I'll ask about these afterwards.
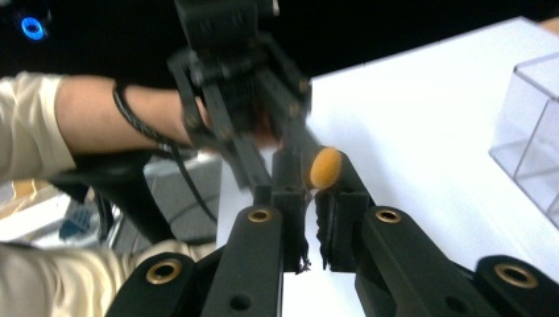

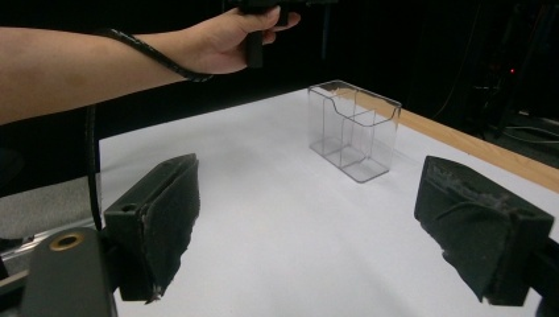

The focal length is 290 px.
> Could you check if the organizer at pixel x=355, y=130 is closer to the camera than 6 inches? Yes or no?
No.
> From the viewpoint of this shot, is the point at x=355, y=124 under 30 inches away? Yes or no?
Yes.
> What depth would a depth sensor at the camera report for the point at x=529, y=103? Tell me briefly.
The point at x=529, y=103 sits about 66.9 inches away.
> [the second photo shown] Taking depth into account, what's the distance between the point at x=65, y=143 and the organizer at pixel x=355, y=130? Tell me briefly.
roughly 52.3 inches
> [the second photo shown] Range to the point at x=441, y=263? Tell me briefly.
Around 10.8 inches.
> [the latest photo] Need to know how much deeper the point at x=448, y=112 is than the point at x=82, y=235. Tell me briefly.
The gap is 56.6 inches.
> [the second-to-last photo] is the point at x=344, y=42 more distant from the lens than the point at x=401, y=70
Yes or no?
Yes.
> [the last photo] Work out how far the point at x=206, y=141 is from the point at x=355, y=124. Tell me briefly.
Somewhere around 10.8 inches.
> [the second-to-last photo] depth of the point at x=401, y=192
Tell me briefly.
The point at x=401, y=192 sits about 11.9 inches away.
